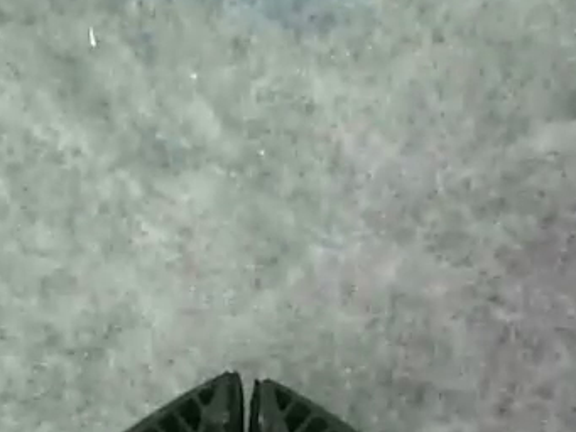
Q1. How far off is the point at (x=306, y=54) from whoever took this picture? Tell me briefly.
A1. I'd estimate 14.4 cm.

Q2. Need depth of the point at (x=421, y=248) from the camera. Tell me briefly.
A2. Looks like 14.1 cm.

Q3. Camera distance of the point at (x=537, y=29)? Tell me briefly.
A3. About 15.1 cm.

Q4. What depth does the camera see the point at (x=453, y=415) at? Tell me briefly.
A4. The point at (x=453, y=415) sits about 13.7 cm away.

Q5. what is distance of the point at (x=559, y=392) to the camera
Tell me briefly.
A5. It's roughly 14.0 cm from the lens.

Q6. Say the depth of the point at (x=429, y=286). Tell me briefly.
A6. That's 14.0 cm.

